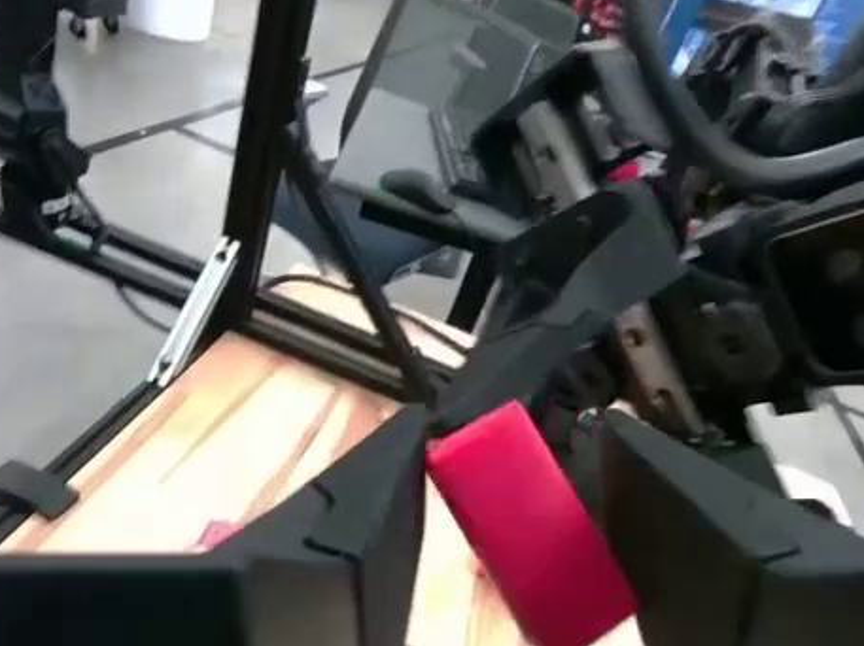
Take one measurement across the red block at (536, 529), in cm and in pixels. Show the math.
Actual size ≈ 1.7 cm
Opposite edges: (481, 562), (582, 502)
Apparent size = sqrt((582 - 481)^2 + (562 - 502)^2) = 117 px
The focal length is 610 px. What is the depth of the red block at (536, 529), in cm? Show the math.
Depth = focal length * actual size / apparent size = 610 * 1.7 / 117 = 8.9 cm
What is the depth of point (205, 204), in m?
2.789
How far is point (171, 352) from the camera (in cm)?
58.8
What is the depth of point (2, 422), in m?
1.581
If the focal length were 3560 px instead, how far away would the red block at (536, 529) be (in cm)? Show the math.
Depth = focal length * actual size / apparent size = 3560 * 1.7 / 117 = 51.7 cm
